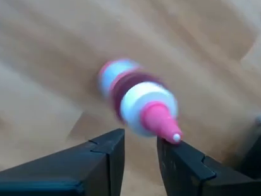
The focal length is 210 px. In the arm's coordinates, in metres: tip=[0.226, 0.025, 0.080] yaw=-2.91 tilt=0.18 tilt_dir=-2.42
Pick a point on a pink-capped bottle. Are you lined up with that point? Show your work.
Pink-capped bottle: pixel (136, 102)
Where the gripper would land: (144, 137)
Offset right in the image ≈ -0.004 m
Offset up in the image ≈ 0.018 m
Image right, in the arm's axes = (cos(yaw), sin(yaw)) = (cos(-2.91), sin(-2.91)) = (-0.973, -0.230)
Image up, in the arm's axes = (-sin(yaw), cos(yaw)) = (0.230, -0.973)
Move = offset right · image right + offset up · image up = -0.004 · (-0.973, -0.230) + 0.018 · (0.230, -0.973) = (0.008, -0.017) m
Goal = tip + move = (0.226, 0.025) + (0.008, -0.017) = (0.234, 0.008) m
Length of the move = √(0.008² + (-0.017)²) = 0.019 m
Lined up (within 0.02 m)? 0.019 < 0.02, so yes
